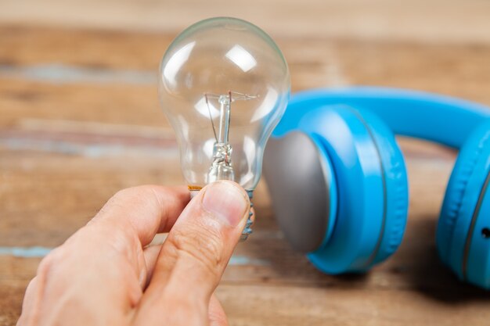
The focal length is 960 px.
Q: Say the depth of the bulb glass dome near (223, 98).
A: 18.1 in
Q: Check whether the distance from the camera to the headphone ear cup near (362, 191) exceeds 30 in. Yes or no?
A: no
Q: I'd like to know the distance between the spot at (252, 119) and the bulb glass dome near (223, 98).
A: 0.7 in
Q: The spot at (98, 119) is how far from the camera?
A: 27.3 in
